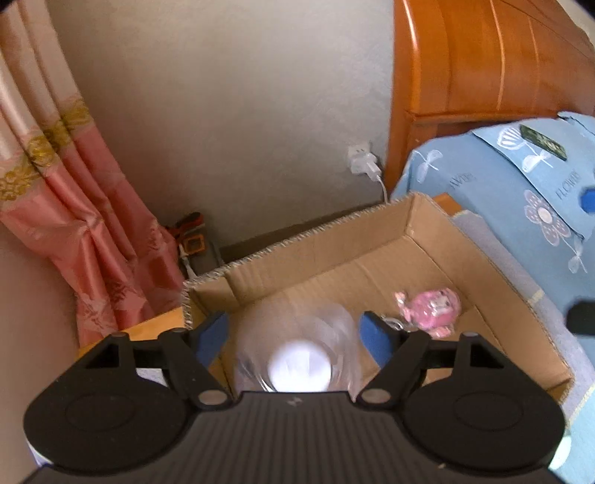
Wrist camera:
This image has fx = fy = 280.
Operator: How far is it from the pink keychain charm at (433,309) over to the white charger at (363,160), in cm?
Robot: 72.2
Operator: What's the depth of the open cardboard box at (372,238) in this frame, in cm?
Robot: 28.7
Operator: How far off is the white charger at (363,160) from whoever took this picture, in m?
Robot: 0.845
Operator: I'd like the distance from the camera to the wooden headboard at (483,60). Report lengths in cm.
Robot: 48.8
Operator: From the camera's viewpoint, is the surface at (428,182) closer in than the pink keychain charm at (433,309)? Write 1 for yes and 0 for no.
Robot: 0
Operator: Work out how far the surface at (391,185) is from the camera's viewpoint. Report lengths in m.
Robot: 0.805
